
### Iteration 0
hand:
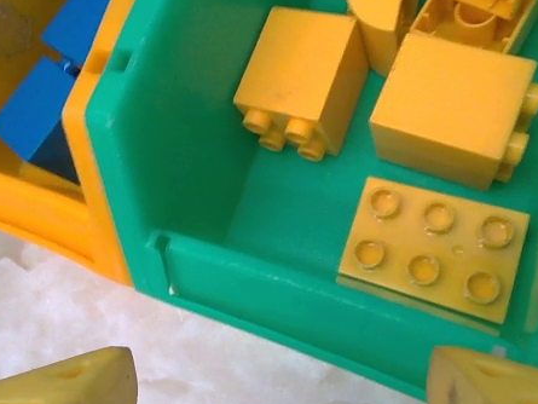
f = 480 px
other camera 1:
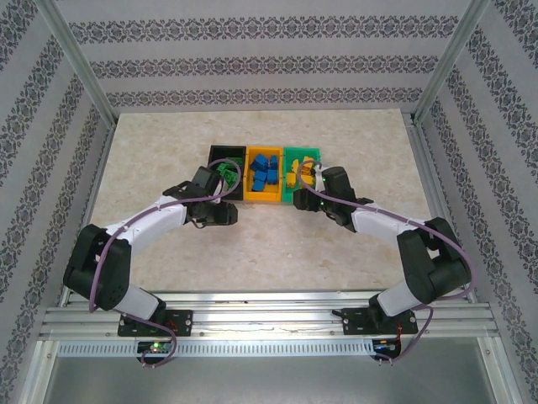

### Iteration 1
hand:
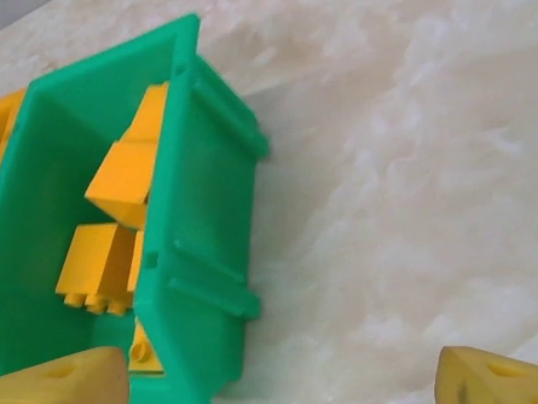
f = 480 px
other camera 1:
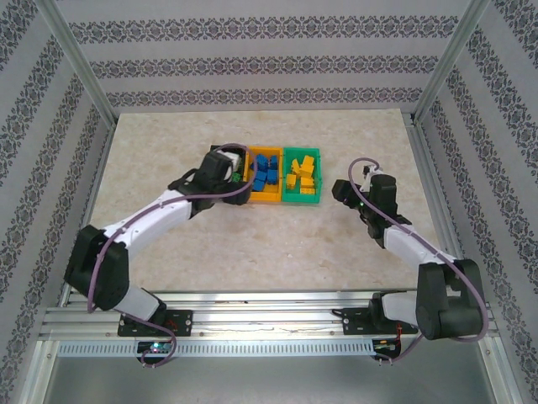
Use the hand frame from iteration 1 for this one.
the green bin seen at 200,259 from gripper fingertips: 4 in
